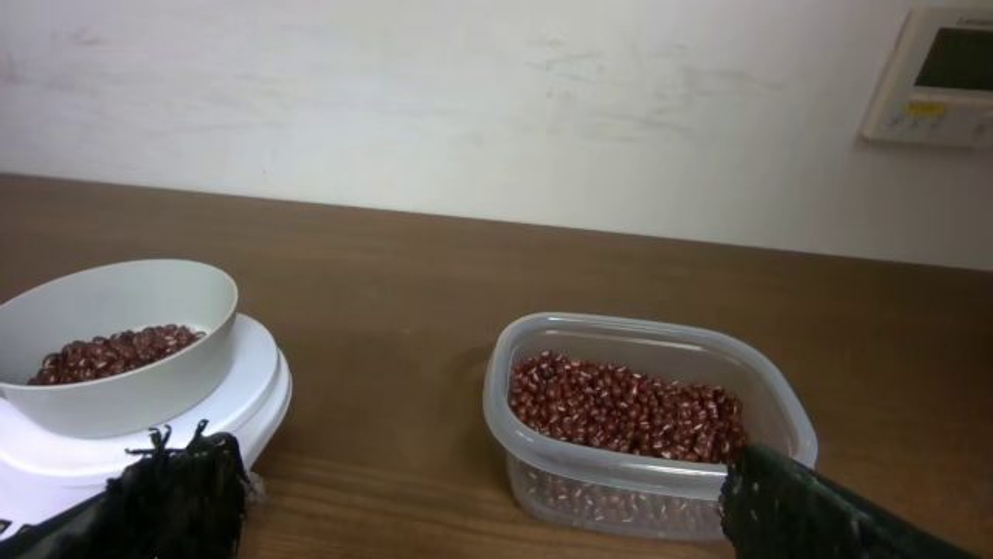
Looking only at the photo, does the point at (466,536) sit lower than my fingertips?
Yes.
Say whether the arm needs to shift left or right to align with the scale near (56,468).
That's left.
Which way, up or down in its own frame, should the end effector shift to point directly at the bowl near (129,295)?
It's down.
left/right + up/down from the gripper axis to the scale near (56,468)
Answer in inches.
Go 8.4 inches left and 4.5 inches down.
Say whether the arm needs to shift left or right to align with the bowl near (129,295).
That's left.
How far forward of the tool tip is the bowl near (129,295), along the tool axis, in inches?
I'd say 8.2 inches.
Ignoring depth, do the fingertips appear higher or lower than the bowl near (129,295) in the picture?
In the picture, the fingertips appear lower than the bowl near (129,295).
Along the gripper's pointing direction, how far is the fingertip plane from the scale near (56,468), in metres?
Estimated 0.109 metres.
